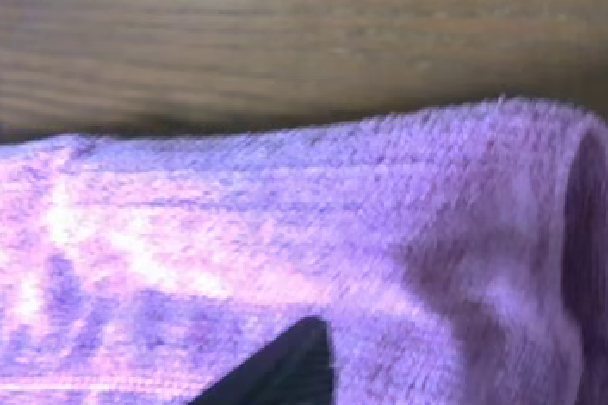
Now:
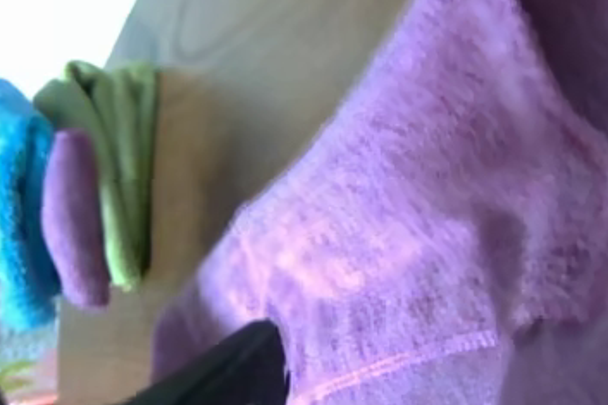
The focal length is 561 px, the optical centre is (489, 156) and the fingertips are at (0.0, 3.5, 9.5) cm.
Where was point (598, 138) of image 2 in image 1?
[572, 328]
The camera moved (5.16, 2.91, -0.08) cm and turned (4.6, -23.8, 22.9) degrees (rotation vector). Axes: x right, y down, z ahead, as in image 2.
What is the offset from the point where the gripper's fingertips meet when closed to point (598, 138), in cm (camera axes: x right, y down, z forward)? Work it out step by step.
In image 1: (572, 328)
Lens distortion: small
With the camera's turn undone = (572, 328) rotated by (-4.6, 23.8, -22.9) degrees = (935, 308)
Shift in x = 935 - 598 = 337 px
Pixels from centre = 935 - 489 = 446 px
Depth = (focal length × move right - pixels from centre × move ahead) / shift = (561 × 5.16 - 446 × (-0.08)) / 337 = (2894.76 - (-35.68)) / 337 = 2930.44 / 337 = 8.7 cm
Right of the camera = (x - centre x) × depth / focal length = (598 - 489) × 8.7 / 561 = 1.7 cm
Down from the camera = (y - centre y) × depth / focal length = (138 - 156) × 8.7 / 561 = -0.3 cm
Offset = (right, down, depth) - fingertips = (1.7, -0.3, 8.7) - (0.0, 3.5, 9.5) = (1.7, -3.8, -0.8) cm
Would closing now pinch that exact spot? no
